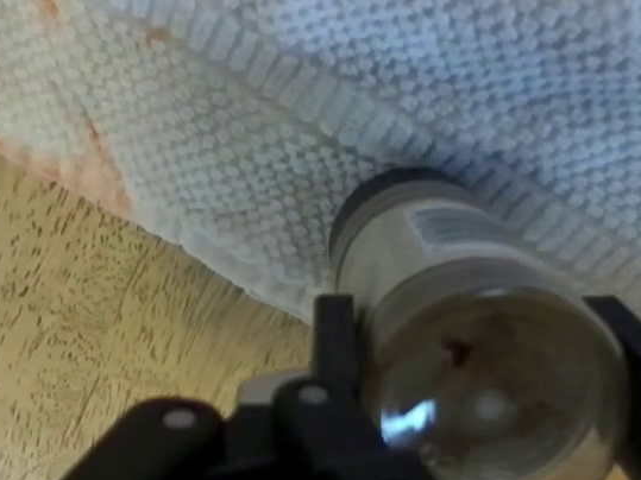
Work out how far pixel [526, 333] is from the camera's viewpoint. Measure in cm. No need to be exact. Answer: 15
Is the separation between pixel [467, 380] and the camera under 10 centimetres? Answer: No.
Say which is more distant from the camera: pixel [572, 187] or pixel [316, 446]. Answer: pixel [572, 187]
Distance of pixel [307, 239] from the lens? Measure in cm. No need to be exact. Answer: 26
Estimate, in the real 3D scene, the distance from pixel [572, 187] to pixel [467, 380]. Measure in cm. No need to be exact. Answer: 10
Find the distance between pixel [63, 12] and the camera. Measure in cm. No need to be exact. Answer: 23
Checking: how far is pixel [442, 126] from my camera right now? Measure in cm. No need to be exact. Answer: 23
